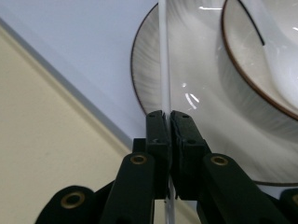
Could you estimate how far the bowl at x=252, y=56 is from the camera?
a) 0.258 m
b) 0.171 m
b) 0.171 m
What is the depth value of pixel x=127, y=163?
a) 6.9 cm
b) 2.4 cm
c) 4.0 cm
a) 6.9 cm
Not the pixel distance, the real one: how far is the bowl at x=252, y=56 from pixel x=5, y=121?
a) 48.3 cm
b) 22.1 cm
b) 22.1 cm
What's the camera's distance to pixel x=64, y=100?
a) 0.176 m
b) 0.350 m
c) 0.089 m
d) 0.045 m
a) 0.176 m
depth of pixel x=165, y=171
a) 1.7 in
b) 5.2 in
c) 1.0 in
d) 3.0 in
d) 3.0 in
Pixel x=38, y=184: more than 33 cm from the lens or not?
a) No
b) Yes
a) No
